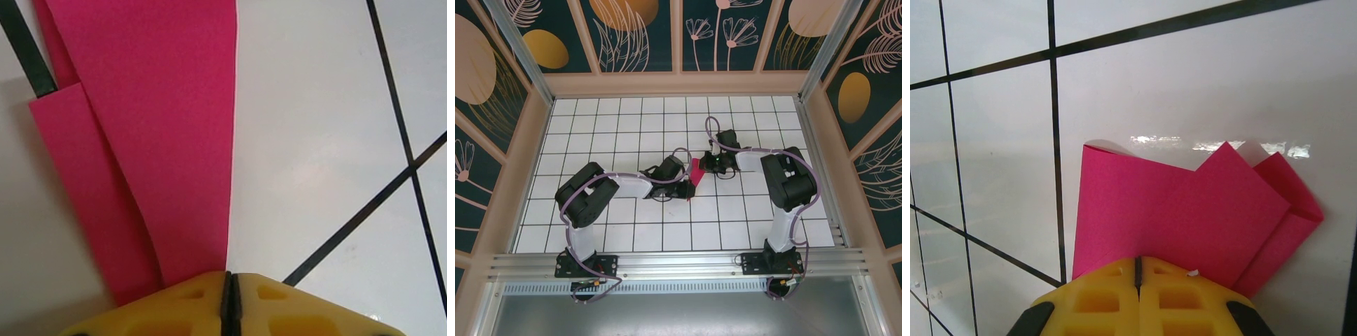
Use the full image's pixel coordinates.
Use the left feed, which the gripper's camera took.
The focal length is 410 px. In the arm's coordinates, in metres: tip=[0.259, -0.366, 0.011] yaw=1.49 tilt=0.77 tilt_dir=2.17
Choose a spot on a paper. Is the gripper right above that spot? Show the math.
Paper: pixel (154, 48)
Spot straight below the gripper: (222, 287)
Offset right in the image ≈ -0.018 m
Offset up in the image ≈ 0.054 m
Image right, in the arm's axes = (cos(yaw), sin(yaw)) = (cos(1.49), sin(1.49)) = (0.081, 0.997)
Image up, in the arm's axes = (-sin(yaw), cos(yaw)) = (-0.997, 0.081)
Move = offset right × image right + offset up × image up = -0.018 × (0.081, 0.997) + 0.054 × (-0.997, 0.081) = (-0.055, -0.014) m
New position = tip + move = (0.259, -0.366) + (-0.055, -0.014) = (0.204, -0.380) m
Distance to move = √((-0.055)² + (-0.014)²) = 0.057 m
Lined up (within 0.02 m)? 0.057 ≥ 0.02, so no
